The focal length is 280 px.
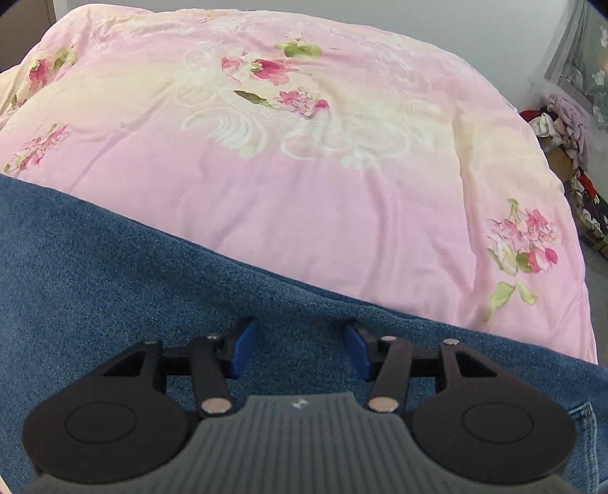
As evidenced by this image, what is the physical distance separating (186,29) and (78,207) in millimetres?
440

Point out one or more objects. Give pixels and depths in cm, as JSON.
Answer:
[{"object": "jeans", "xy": [113, 266], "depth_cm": 14.2}, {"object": "quilt", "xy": [304, 151], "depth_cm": 24.0}]

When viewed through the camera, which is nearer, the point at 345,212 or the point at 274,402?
the point at 274,402

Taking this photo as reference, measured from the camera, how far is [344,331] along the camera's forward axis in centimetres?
13.6

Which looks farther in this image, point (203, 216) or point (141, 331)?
point (203, 216)

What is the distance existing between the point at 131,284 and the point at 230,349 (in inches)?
3.47

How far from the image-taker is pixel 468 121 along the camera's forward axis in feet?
0.871

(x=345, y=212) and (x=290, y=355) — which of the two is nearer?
(x=290, y=355)

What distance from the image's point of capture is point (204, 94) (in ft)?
0.927

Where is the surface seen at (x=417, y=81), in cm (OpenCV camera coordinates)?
(15.4, -23.3, 30.2)

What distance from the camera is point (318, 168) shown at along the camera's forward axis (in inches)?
9.10

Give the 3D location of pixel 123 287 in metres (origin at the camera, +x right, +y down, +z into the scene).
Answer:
(-0.102, 0.018, 0.139)

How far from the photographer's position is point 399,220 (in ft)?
0.685

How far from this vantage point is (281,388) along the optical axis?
5.20 inches

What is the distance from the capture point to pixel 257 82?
298 millimetres

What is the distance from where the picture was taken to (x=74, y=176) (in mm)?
210

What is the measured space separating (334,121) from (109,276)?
24.2cm

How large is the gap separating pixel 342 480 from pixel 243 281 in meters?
0.116
